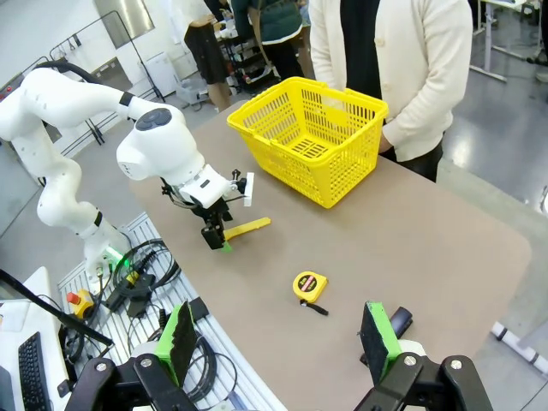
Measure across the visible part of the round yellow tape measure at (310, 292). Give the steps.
Real span ≈ 7.4 cm
Edge pixels: (310, 271), (310, 307)
Apparent span = 307 - 271 = 36 px
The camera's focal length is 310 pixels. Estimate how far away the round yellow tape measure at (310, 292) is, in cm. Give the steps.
Distance from the camera = focal length * real span / apparent span = 310 * 7.4 / 36 = 63.7 cm
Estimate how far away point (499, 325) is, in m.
1.135
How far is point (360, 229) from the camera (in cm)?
67.9
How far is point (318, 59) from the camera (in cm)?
87.6
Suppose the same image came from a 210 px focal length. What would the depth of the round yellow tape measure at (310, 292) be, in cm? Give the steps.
Distance from the camera = focal length * real span / apparent span = 210 * 7.4 / 36 = 43.2 cm
